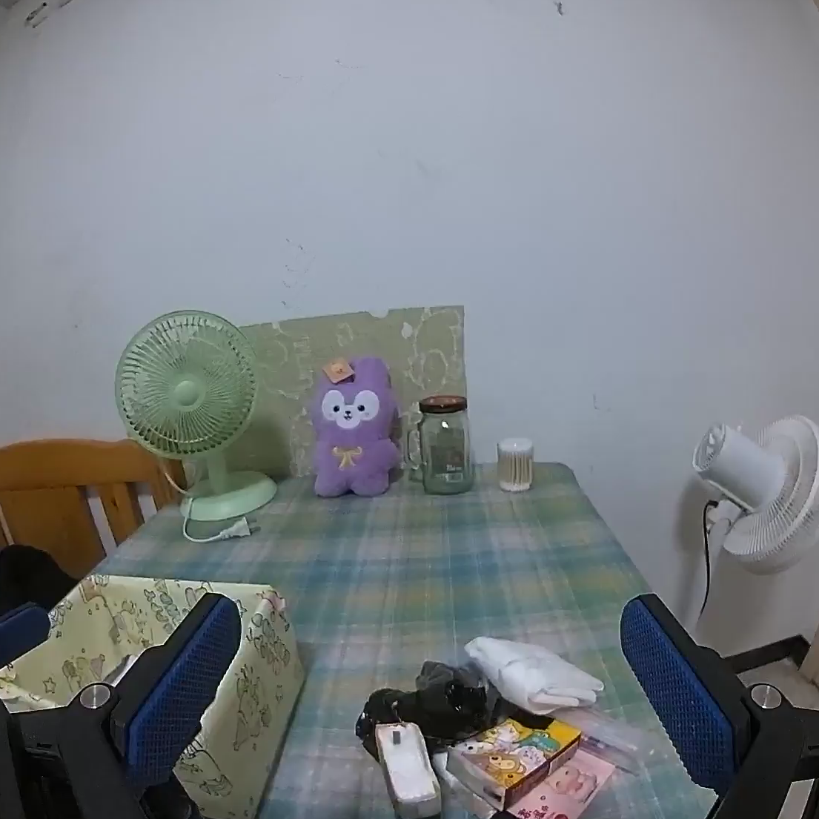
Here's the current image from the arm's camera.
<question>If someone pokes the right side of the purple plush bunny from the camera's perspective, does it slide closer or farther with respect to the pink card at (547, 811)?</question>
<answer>farther</answer>
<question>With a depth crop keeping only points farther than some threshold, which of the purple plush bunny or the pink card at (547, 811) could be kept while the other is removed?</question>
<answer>the purple plush bunny</answer>
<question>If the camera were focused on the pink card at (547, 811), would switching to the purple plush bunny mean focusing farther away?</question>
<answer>yes</answer>
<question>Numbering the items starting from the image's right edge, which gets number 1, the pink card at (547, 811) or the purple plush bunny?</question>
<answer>the pink card</answer>
